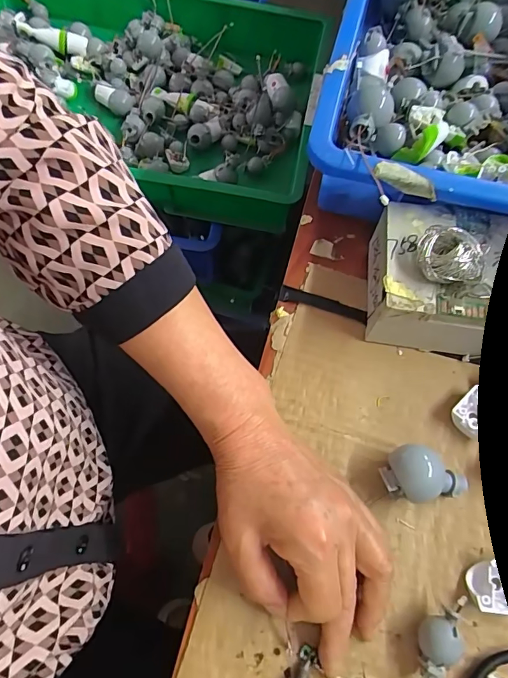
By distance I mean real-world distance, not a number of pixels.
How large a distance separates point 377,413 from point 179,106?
595 mm

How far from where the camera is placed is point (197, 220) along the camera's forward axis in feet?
2.097

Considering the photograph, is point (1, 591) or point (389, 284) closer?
point (1, 591)

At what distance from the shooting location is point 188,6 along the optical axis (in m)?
0.734

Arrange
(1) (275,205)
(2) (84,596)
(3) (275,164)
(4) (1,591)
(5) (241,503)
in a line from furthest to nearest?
1. (3) (275,164)
2. (1) (275,205)
3. (2) (84,596)
4. (5) (241,503)
5. (4) (1,591)

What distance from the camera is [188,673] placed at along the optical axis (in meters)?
0.266

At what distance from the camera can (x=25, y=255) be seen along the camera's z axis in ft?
0.829

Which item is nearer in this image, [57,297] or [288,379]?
[57,297]

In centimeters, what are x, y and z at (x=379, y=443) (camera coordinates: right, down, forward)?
(9.0, 7.5, 32.3)

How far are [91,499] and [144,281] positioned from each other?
0.160 metres

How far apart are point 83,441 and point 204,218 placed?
410 mm

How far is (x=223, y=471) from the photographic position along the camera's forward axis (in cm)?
26.6

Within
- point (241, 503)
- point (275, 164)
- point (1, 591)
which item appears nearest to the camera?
point (1, 591)

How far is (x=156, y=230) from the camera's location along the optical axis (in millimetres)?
269

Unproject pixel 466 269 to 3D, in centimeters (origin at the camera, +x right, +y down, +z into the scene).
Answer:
(14.0, -4.6, 29.5)

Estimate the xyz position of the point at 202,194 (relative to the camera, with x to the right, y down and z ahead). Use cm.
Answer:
(-6.7, -18.7, 58.0)

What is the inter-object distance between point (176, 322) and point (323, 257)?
16.9 cm

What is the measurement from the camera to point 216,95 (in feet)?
2.309

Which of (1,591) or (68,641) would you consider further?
(68,641)

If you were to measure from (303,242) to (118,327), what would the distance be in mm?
190

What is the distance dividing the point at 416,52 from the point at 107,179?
351mm

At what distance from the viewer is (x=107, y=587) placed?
31.5 cm

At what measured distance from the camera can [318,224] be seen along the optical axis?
0.395m
